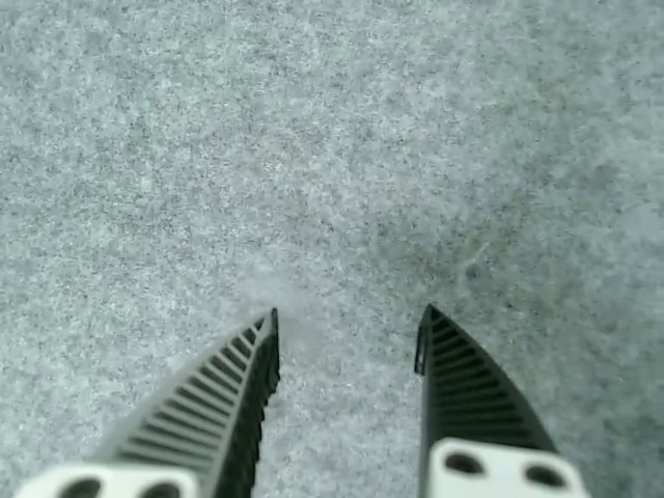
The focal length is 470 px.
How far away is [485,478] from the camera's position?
0.07m

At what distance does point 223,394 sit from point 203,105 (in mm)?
136

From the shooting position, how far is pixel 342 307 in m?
0.19

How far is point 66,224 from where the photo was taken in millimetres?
200

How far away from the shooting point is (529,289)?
0.19 meters

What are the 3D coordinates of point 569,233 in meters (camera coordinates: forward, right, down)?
(0.190, 0.100, -0.004)

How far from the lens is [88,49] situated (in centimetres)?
19.9

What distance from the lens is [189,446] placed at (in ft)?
0.26

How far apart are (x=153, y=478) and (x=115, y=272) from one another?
144 millimetres

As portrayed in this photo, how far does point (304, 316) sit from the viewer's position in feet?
0.62

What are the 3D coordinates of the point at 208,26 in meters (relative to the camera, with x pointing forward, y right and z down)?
(0.197, -0.047, -0.090)

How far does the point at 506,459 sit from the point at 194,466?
4.9 centimetres

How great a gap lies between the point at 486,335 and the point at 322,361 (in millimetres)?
67

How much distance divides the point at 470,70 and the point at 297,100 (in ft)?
0.23

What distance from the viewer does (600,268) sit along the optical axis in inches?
7.50

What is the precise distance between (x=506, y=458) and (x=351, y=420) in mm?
123

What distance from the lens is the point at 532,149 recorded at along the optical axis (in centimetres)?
18.9

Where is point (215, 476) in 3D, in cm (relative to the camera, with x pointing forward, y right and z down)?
(7.5, -1.7, 3.7)
